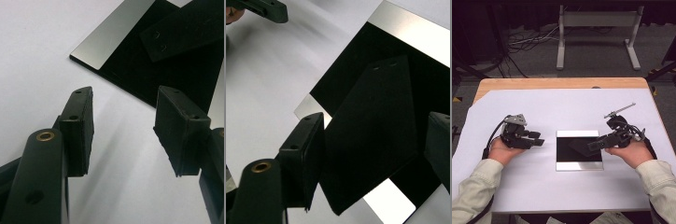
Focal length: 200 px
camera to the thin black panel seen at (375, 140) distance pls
About 11.0 cm

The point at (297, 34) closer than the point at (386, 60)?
No

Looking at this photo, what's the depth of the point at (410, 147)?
About 9.6 cm

